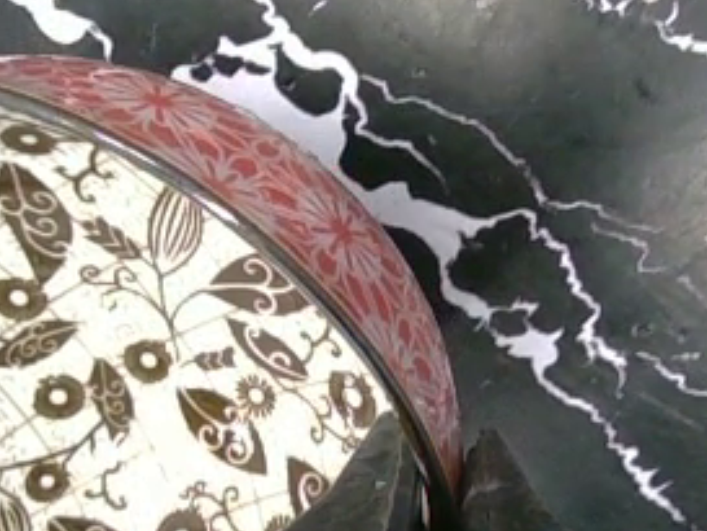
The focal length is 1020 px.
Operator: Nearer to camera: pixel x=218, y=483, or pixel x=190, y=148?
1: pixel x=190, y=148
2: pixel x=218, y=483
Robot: 1: pixel x=190, y=148
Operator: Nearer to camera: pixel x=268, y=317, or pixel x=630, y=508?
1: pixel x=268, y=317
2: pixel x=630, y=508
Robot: 1: pixel x=268, y=317
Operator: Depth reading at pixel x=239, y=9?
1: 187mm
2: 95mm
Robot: 1: 187mm
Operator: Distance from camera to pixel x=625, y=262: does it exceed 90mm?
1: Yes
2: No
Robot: 1: Yes
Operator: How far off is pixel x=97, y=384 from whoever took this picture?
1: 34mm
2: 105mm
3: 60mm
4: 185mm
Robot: 4: 185mm
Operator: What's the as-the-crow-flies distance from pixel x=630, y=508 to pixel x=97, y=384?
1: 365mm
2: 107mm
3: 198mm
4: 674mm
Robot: 2: 107mm
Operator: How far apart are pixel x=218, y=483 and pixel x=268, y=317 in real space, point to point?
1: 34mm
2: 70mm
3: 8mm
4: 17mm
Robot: 1: 34mm
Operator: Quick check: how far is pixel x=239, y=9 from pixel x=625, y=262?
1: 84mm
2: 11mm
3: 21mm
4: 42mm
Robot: 1: 84mm
